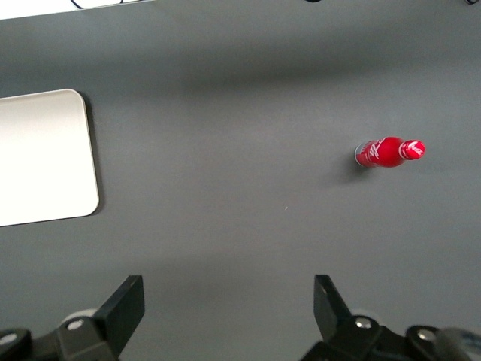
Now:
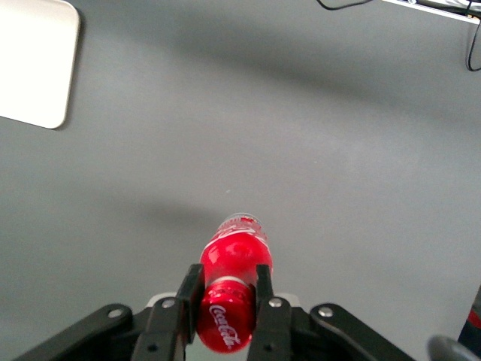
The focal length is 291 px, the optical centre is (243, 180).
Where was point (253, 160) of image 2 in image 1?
[300, 167]
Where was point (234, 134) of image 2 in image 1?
[272, 149]
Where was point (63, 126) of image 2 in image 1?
[99, 208]
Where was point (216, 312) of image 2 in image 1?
moved
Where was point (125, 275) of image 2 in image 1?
[214, 336]
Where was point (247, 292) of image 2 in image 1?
moved
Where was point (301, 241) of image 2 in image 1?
[379, 229]
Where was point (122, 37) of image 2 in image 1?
[130, 101]
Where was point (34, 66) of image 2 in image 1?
[53, 161]
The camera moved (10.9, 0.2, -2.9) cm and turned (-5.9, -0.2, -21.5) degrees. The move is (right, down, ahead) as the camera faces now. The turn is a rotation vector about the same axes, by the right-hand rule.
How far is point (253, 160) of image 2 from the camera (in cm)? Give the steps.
Same point in image 1: (300, 167)
Lens distortion: small
With the camera's turn undone = (300, 167) rotated by (5.9, 0.2, 21.5) degrees = (308, 160)
Parallax in x = 308 - 253 = 55 px
Pixels from centre = 308 - 243 = 65 px
Depth = (focal length · move right - pixels from centre · move ahead) / parallax = (291 · 10.9 - 65 · (-2.9)) / 55 = (3171.9 - (-188.5)) / 55 = 3360.4 / 55 = 61.1 cm
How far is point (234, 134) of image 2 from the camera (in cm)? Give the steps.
Same point in image 1: (272, 149)
Lens distortion: small
With the camera's turn undone = (272, 149) rotated by (5.9, 0.2, 21.5) degrees = (289, 132)
Parallax in x = 289 - 234 = 55 px
Pixels from centre = 289 - 243 = 46 px
Depth = (focal length · move right - pixels from centre · move ahead) / parallax = (291 · 10.9 - 46 · (-2.9)) / 55 = (3171.9 - (-133.4)) / 55 = 3305.3 / 55 = 60.1 cm
